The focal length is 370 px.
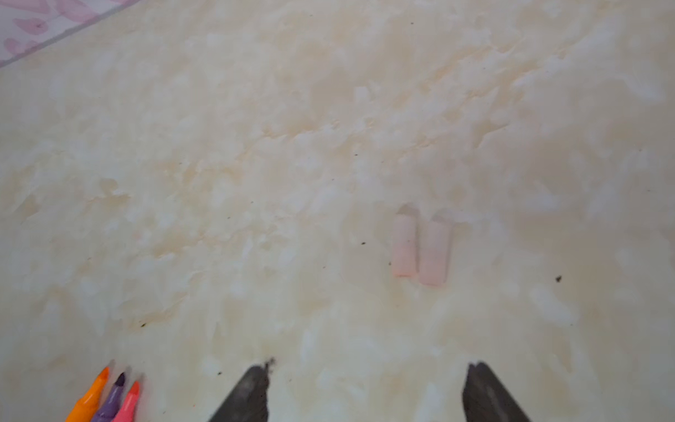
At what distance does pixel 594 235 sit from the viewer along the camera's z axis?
203mm

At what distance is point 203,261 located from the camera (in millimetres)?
308

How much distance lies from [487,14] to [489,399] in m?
0.265

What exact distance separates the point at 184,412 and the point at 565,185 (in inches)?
11.44

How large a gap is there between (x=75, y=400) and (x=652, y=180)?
0.431 metres

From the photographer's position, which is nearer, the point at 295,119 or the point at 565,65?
the point at 565,65

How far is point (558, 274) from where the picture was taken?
206mm

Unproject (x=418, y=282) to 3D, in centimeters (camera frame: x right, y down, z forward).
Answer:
(5.2, 4.1, 23.7)

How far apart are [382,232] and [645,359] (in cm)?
15.3

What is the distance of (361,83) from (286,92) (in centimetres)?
7.0

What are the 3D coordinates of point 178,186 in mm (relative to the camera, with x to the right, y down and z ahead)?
(-140, -22, 341)

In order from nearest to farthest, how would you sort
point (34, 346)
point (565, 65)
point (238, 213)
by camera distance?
point (565, 65)
point (238, 213)
point (34, 346)

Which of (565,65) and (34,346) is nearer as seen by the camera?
(565,65)

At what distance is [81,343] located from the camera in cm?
33.6

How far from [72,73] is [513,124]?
0.499m

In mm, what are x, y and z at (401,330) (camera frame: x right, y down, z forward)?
(41, 68, 234)

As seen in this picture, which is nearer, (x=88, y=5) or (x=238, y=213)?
(x=238, y=213)

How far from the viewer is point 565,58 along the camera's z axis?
23.1 cm

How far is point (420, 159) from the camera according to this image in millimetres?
256

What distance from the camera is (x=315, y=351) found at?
25.3 centimetres

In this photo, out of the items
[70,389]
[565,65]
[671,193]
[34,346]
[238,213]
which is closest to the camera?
[671,193]

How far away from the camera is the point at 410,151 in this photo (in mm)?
260

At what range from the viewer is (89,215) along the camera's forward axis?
377mm
